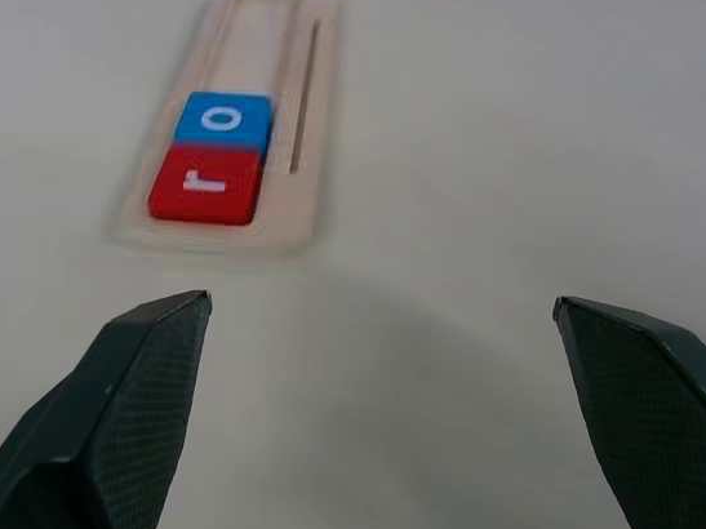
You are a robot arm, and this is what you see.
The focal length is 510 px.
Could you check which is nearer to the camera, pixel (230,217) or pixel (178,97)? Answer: pixel (230,217)
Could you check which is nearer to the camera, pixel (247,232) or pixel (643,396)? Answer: pixel (643,396)
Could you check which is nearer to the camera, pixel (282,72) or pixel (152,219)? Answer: pixel (152,219)
